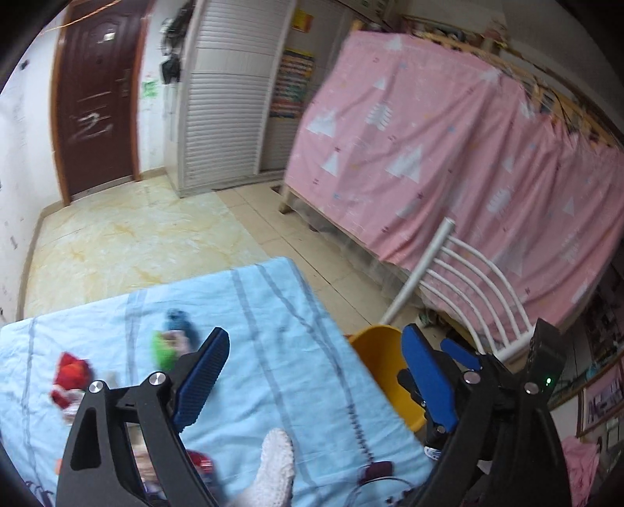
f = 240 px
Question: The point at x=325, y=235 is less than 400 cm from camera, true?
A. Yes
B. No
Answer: A

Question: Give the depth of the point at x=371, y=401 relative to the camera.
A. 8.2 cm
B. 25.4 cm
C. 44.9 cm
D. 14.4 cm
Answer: B

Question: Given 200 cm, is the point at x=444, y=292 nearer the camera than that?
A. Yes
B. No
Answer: A

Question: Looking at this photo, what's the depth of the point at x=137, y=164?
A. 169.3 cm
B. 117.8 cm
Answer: A

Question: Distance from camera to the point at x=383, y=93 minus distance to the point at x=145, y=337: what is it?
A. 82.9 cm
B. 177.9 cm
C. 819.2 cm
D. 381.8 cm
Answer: A

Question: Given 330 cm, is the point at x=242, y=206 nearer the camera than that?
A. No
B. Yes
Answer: B

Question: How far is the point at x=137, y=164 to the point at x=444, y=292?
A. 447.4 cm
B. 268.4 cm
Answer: B

